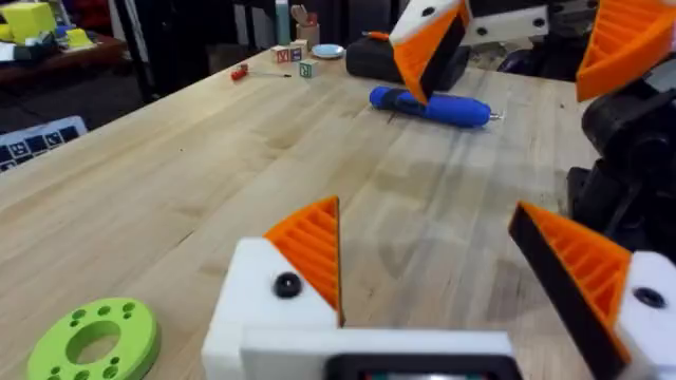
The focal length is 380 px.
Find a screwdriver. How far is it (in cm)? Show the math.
Position in the image: (458, 111)
Edges: (370, 97), (500, 118)
Span in the image = sqrt((500 - 370)^2 + (118 - 97)^2) = 132 px
True span: about 23.2 cm
Distance = focal length * true span / span in the image = 380 * 23.2 / 132 = 66.8 cm
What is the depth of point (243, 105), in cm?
71.8
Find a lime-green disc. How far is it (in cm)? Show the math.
Position in the image: (118, 317)
Edges: (41, 338), (158, 338)
Span in the image = 158 - 41 = 117 px
True span: about 9.0 cm
Distance = focal length * true span / span in the image = 380 * 9.0 / 117 = 29.2 cm
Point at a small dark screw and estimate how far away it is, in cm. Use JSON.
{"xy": [646, 295], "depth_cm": 11.2}
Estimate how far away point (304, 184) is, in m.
0.507
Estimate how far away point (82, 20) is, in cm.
328.0
